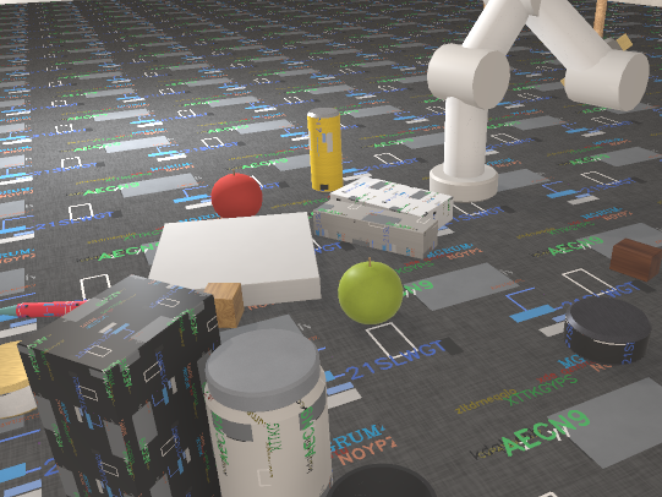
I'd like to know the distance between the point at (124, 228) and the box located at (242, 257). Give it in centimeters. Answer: 27.0
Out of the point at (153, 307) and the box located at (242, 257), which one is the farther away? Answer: box located at (242, 257)
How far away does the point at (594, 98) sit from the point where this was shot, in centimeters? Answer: 97.6
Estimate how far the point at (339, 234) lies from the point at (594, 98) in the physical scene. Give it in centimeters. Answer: 45.3
